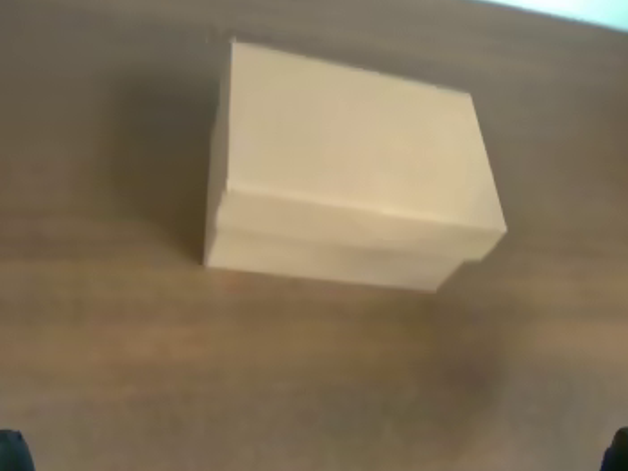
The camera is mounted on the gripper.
(1) Please tell me the depth of the surface at (256, 396) as seen from the camera. Reply in plain English.
Solution: It's 38.7 centimeters away.
(2) Give me the range from the camera to the container @ (349, 171). Reply in plain English.
Solution: About 38.2 centimeters from the camera.
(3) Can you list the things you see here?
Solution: A pale box, a brown wood-look surface, dark gripper tips
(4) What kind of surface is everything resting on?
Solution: It is a brown surface that looks like wood.
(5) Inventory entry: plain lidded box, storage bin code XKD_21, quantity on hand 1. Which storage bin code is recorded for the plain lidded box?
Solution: The recorded storage bin code is XKD_21.
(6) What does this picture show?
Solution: A slightly blurry view from above shows a plain, pale box with a lid resting on a brown surface, with dark gripper tips at the lower corners.
